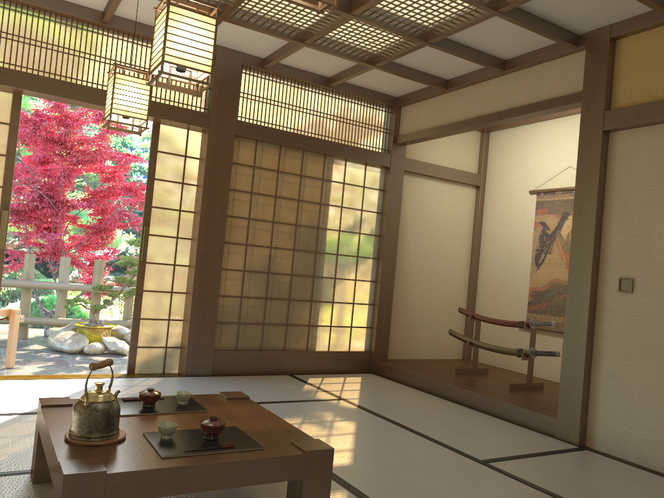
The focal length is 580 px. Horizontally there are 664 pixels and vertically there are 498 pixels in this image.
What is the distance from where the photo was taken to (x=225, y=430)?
7.99 ft

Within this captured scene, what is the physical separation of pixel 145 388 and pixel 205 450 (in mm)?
2562

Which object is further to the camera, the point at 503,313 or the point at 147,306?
the point at 503,313

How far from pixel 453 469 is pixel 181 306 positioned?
9.77ft

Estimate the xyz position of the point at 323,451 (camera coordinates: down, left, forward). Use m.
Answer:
(0.81, 0.03, 2.29)

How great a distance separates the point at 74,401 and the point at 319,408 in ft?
6.79

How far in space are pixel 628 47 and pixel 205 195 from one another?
3.54m

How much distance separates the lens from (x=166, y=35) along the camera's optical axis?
2.38 m

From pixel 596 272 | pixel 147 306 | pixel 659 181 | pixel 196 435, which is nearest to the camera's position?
pixel 196 435

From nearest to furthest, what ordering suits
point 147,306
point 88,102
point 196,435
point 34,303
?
point 196,435 < point 88,102 < point 147,306 < point 34,303

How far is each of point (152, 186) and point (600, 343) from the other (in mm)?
3840

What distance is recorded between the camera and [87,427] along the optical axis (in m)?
2.12

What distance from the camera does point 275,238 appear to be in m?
5.64

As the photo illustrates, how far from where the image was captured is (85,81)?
15.5 feet

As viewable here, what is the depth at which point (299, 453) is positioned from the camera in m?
2.24

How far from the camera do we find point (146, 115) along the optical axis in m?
3.49

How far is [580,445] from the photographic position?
401 centimetres

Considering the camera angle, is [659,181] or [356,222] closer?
[659,181]

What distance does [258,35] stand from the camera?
16.1 ft

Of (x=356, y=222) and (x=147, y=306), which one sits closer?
(x=147, y=306)

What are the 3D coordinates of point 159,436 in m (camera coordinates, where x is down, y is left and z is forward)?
(0.74, 0.68, 2.27)

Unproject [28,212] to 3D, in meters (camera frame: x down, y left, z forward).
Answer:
(-0.47, 3.88, 7.34)

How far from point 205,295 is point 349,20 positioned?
2631 mm
